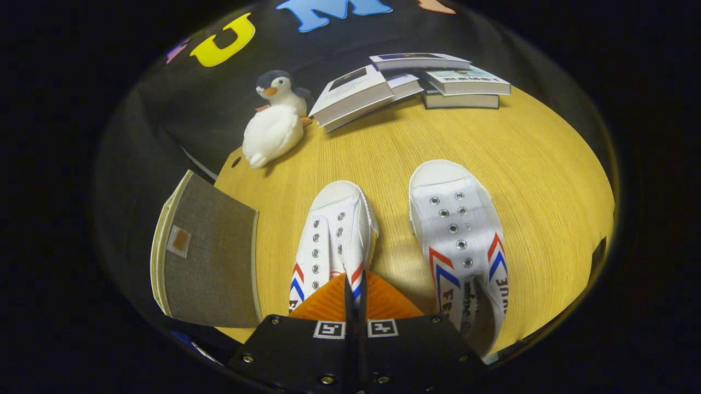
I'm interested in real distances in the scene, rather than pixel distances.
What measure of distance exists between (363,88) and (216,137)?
81.4cm

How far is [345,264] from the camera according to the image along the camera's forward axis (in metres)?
0.137

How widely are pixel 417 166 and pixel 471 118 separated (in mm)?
169

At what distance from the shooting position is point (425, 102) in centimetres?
28.5

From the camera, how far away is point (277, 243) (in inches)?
10.74

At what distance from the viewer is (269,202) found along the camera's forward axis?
339 millimetres

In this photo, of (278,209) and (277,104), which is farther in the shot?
(277,104)

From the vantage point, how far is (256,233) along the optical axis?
30.2cm

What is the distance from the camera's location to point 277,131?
335mm

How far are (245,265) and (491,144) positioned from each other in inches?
17.98

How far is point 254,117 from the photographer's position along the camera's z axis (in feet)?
1.128

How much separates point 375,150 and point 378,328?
28.2 cm

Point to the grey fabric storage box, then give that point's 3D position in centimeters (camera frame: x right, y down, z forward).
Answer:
(211,262), at (-20.6, 9.6, 18.1)

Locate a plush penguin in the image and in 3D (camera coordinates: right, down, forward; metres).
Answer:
[275,123], at (-0.175, -0.204, 0.332)

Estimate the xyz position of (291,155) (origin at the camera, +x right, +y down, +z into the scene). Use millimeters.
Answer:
(-149, -130, 385)

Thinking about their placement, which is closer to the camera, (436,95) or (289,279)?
(289,279)

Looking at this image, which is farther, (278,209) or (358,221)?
(278,209)

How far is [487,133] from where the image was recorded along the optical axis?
0.707 ft

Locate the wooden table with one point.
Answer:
[526, 164]

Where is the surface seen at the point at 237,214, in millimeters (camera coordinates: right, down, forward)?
(-210, 21, 271)
